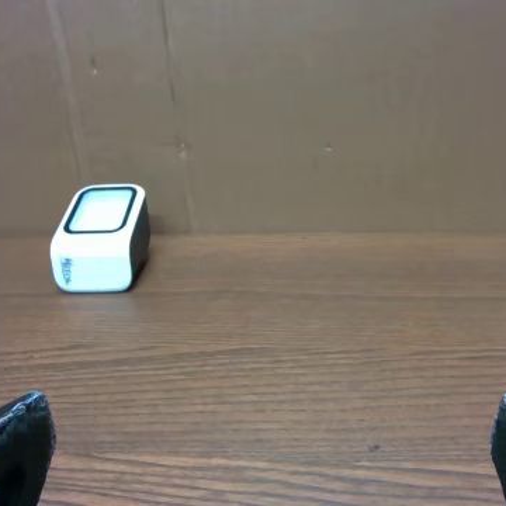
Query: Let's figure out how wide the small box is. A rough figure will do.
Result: 4 inches
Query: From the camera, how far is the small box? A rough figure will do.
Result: 20 inches
